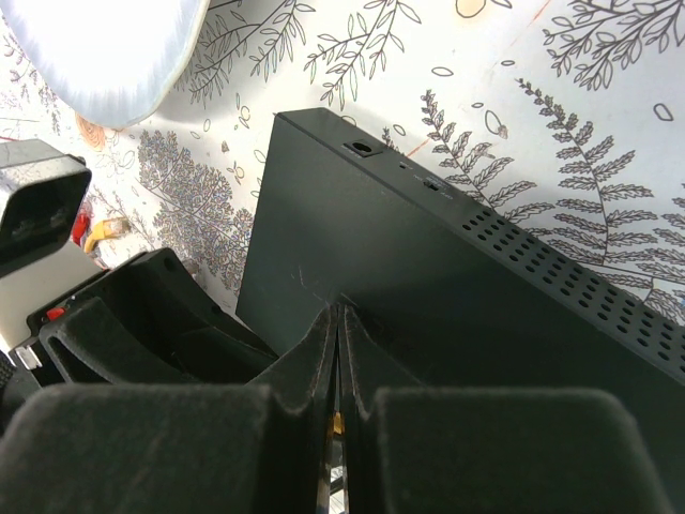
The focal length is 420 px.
Question: Could you figure out which of the surface at [67, 298] and the surface at [408, 301] is farther away?
Answer: The farther one is the surface at [67, 298].

Question: If I'm looking through this camera, how far away is the surface at [588, 32]?
Answer: Depth: 10.1 cm.

Question: is the surface at [280, 165] more distant from the lens than the surface at [15, 284]
Yes or no?
Answer: No.

